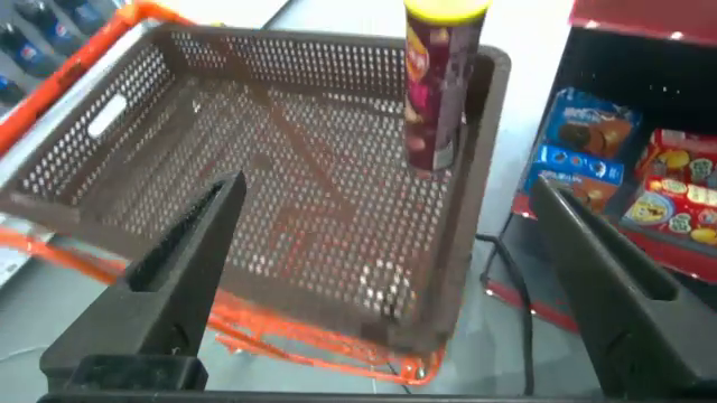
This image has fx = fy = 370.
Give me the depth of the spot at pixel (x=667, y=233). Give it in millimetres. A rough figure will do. 621 millimeters.
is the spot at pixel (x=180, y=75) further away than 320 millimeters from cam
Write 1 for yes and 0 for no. 1
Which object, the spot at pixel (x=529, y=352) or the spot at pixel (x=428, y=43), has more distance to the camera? The spot at pixel (x=529, y=352).
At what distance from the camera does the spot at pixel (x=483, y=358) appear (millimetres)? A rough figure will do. 1074 millimeters.
